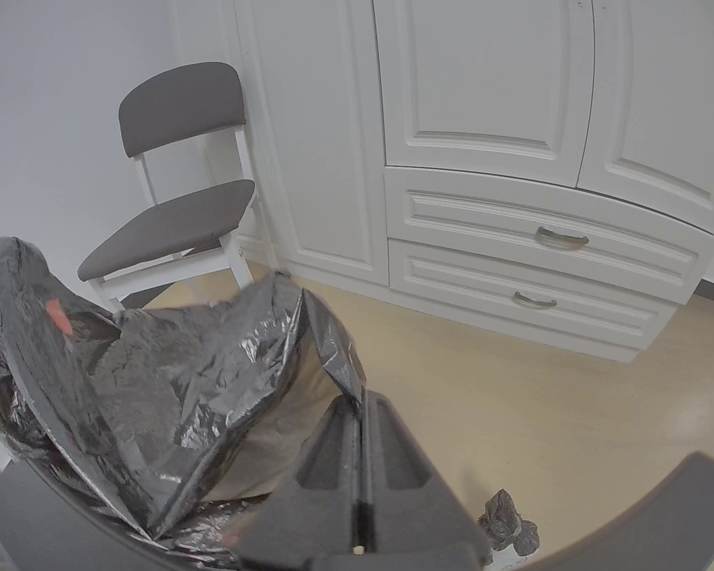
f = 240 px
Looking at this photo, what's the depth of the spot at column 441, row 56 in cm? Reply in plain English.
The depth is 31.5 centimeters.
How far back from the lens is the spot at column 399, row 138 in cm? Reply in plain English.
45.5 centimeters.
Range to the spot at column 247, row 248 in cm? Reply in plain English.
103.9 centimeters or so.
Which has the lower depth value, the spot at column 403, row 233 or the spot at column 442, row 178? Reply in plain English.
The spot at column 442, row 178 is nearer.
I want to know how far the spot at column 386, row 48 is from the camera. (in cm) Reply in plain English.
I'd say 34.2 centimeters.
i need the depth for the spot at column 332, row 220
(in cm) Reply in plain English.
Its depth is about 68.6 centimeters.
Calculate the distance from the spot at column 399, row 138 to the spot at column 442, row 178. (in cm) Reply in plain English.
Estimated: 12.4 centimeters.
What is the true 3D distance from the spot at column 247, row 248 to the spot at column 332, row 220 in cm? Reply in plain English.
approx 55.6 centimeters
